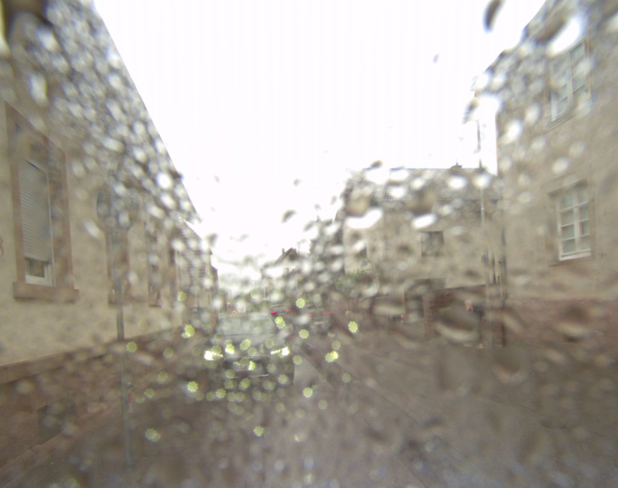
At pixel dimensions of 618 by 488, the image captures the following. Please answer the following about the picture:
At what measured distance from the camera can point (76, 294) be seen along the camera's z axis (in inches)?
221

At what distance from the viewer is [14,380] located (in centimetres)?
376

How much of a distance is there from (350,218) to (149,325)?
1934cm

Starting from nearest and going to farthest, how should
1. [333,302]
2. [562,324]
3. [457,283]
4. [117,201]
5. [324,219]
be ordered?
[117,201]
[562,324]
[457,283]
[333,302]
[324,219]

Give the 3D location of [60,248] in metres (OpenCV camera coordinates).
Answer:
(-3.32, 0.08, 5.27)

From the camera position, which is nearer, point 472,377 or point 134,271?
point 472,377

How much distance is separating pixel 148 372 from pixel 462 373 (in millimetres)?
6960

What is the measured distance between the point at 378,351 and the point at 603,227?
264 inches

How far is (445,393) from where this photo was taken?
20.8ft

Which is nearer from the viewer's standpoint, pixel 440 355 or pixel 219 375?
pixel 219 375

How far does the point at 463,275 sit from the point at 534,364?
44.9ft

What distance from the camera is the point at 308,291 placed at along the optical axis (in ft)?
153

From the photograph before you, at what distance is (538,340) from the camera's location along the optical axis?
8743 mm

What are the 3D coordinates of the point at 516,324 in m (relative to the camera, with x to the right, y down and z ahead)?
(5.15, 2.01, 9.56)

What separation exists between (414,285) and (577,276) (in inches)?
527

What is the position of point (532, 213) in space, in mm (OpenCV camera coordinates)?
(5160, -634, 9340)

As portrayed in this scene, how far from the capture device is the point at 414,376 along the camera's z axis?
7.97m

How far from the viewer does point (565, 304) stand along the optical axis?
809 centimetres

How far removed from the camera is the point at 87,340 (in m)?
5.73

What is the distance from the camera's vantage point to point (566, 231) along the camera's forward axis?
27.9 feet

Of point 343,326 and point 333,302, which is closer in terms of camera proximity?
point 343,326

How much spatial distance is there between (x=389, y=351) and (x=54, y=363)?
9.20 m

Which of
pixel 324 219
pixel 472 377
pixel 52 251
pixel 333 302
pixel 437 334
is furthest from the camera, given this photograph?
pixel 324 219
